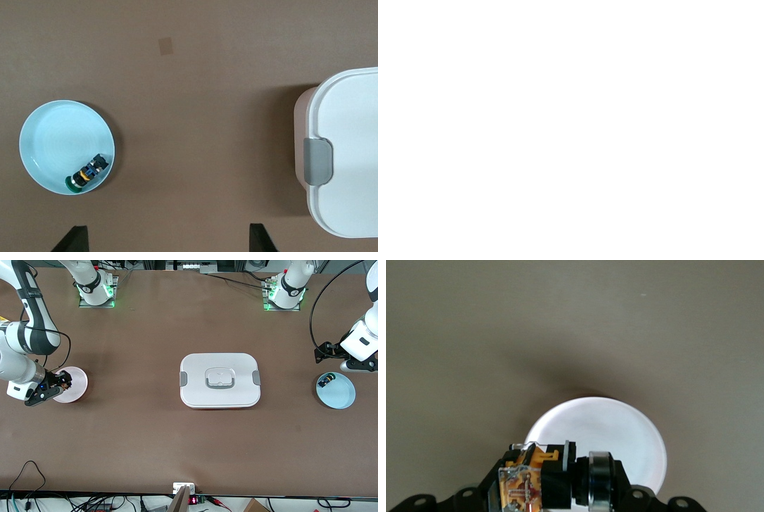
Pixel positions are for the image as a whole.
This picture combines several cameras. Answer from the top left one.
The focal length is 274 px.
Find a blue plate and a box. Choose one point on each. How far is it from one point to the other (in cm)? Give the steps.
Blue plate: at (53, 141), depth ≈ 53.9 cm
Box: at (362, 151), depth ≈ 35.8 cm
Offset across the image ≈ 49.8 cm
Depth offset = 53.9 − 35.8 = 18.1 cm
Total distance = √(offset across the image² + depth offset²) = √(49.8² + 18.1²) = 53.0 cm
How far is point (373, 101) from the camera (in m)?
0.344
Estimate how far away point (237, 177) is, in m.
0.532
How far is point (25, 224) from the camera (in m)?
0.570
